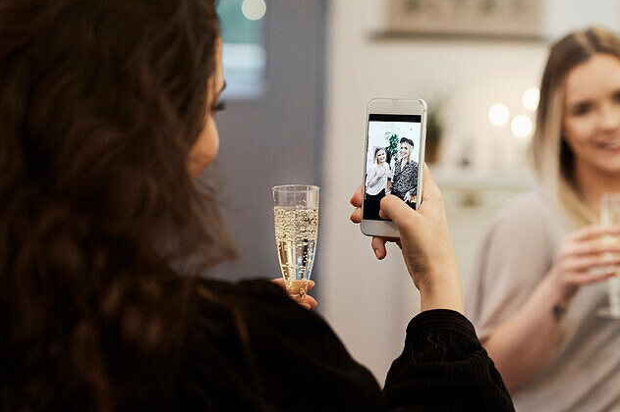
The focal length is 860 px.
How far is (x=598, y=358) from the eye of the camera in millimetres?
1730

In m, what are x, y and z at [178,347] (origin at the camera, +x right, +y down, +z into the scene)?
(-0.12, 0.13, 0.81)

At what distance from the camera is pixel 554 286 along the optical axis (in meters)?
1.67

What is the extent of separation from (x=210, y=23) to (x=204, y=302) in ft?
0.94

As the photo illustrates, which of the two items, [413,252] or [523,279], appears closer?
[413,252]

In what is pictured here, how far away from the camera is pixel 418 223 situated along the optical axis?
1085mm

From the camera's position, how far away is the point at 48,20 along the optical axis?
0.82 m

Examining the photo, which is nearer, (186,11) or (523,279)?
(186,11)

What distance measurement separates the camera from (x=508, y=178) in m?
3.77

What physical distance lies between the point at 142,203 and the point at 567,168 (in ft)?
4.40

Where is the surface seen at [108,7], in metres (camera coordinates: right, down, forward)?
(-0.19, -0.19, 0.83)

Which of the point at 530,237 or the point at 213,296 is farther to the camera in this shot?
the point at 530,237

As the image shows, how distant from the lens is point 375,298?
403 cm

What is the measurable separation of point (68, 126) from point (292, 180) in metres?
4.61

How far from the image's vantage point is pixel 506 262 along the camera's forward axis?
5.91 ft

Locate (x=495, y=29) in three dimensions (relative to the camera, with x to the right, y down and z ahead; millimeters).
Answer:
(892, -849, 4027)

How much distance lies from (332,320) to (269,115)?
193 cm

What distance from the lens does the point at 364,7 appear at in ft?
13.3

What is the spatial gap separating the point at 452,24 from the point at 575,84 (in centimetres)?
230

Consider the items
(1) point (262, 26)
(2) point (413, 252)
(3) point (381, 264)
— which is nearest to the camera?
(2) point (413, 252)

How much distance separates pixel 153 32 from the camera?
2.75 feet

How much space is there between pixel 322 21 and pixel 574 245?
2699mm

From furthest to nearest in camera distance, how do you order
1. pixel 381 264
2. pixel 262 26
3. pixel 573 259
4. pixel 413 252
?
pixel 262 26, pixel 381 264, pixel 573 259, pixel 413 252
